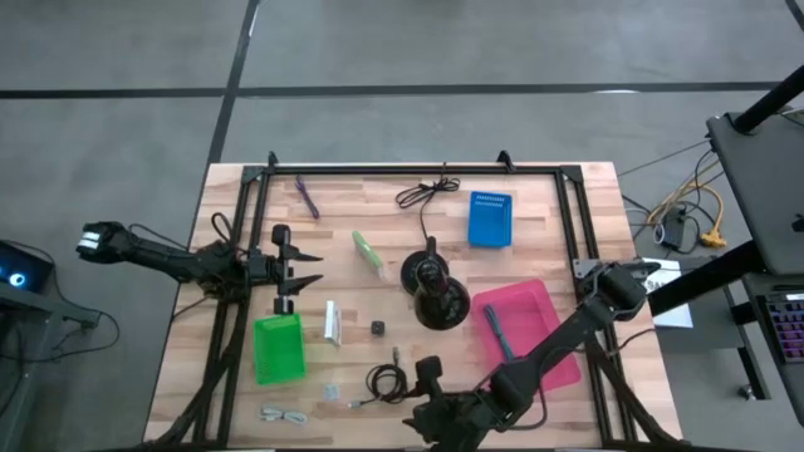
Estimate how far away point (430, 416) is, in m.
0.681
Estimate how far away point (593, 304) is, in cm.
62.8
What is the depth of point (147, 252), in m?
0.803
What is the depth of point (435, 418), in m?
0.685
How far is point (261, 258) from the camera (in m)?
0.766
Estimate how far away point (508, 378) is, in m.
0.653
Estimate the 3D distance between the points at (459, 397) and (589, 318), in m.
0.265
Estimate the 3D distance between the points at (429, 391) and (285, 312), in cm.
32.3
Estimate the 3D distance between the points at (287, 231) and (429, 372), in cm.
40.6
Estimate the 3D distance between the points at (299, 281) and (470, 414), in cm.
40.8
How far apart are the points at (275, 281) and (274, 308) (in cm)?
5.4
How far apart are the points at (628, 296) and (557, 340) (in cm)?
14.1
